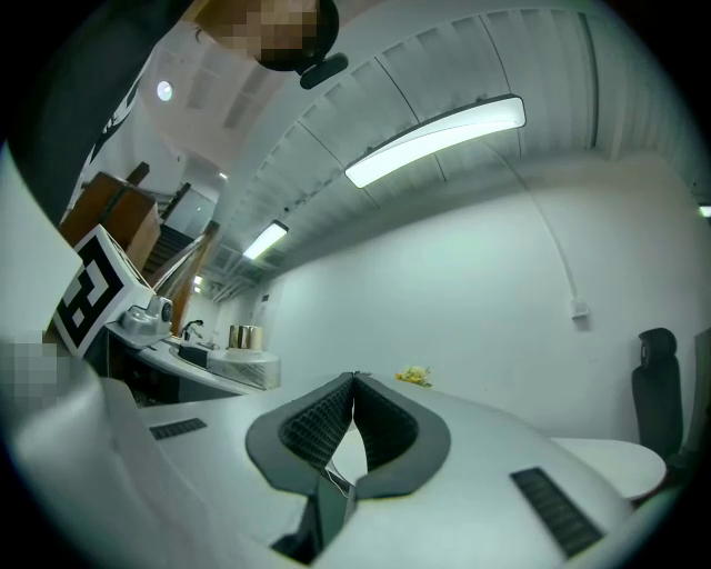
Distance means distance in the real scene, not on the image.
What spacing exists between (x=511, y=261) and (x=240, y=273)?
14.057 feet

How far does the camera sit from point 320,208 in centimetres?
189.3

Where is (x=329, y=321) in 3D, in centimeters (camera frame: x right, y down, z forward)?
(-26.5, 35.9, 150.0)

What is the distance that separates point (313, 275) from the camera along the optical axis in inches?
79.89

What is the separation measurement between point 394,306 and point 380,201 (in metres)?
1.198

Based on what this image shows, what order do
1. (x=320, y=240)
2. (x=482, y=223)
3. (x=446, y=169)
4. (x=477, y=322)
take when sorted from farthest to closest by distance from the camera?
(x=320, y=240)
(x=446, y=169)
(x=482, y=223)
(x=477, y=322)

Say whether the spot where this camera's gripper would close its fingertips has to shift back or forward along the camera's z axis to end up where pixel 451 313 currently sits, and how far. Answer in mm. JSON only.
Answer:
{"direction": "forward", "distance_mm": 776}

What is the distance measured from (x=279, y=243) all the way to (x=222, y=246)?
109.2cm

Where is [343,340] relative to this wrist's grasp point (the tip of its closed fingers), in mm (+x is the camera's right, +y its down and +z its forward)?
(-109, 414, 1194)

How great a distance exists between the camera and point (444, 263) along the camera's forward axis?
1038 mm

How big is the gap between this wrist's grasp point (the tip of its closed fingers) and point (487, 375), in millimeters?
892

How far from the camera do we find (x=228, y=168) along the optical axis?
1.190 meters

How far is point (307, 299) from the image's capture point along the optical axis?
189.5cm

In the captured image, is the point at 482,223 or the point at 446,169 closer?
the point at 482,223

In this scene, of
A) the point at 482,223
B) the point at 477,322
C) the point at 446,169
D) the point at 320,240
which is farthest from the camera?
the point at 320,240

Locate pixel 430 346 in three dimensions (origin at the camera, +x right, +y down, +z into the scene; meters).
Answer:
(0.415, 0.365, 0.883)

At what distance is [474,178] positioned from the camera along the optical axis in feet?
3.705

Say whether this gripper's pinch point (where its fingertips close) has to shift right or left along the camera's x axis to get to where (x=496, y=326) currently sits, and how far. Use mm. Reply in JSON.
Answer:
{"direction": "right", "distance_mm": 705}

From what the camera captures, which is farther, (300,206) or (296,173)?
(300,206)

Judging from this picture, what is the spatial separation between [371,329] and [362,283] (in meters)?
0.426

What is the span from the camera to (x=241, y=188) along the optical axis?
1.412m

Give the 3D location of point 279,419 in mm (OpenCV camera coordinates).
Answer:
(-32, 56, 54)

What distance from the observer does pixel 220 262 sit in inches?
115.04

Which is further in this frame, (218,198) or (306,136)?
(218,198)

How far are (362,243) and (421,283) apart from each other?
0.831m

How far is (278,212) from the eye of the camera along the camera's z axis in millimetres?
1980

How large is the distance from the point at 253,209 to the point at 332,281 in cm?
149.4
